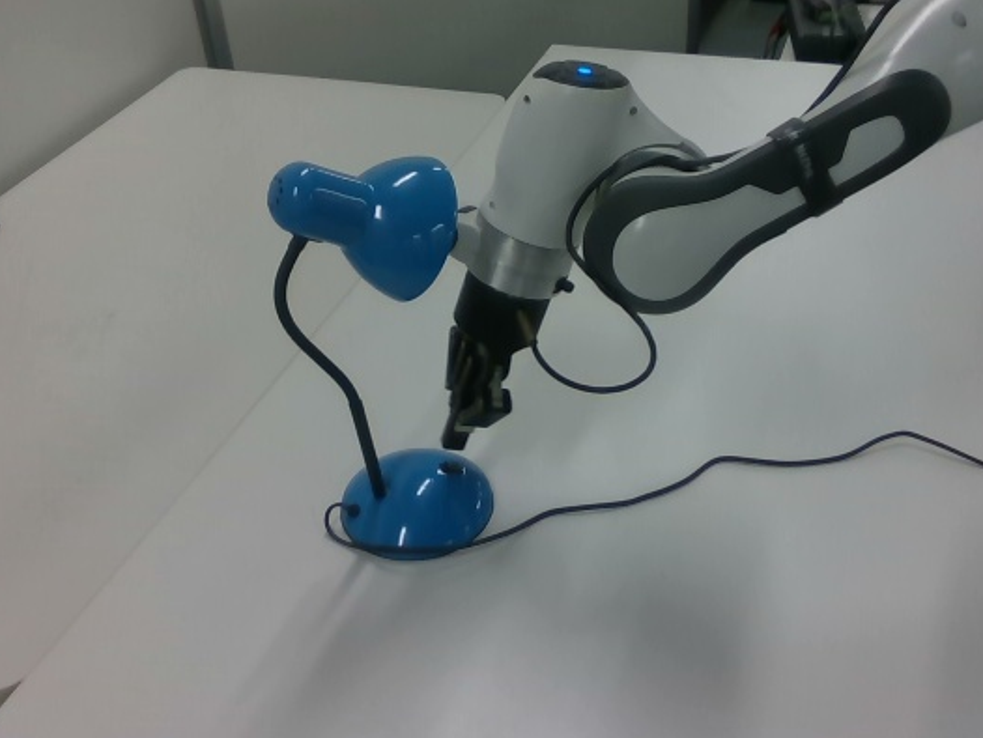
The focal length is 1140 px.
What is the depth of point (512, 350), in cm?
93.9
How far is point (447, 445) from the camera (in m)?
1.021
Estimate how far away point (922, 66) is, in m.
0.751
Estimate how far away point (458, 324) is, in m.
0.944
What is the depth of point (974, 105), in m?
0.770
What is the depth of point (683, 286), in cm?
78.9
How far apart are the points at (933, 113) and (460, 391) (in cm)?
43.3
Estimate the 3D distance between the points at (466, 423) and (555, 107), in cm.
28.6
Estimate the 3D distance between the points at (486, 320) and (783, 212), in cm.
26.1
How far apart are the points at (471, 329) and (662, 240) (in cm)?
21.5
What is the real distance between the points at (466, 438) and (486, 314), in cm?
14.0
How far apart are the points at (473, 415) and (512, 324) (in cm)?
8.8
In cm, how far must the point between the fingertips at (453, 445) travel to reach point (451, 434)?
2.0
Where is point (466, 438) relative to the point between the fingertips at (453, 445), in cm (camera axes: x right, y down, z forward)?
1.2, -0.8, -1.9
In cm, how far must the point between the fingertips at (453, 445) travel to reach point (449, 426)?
2.7
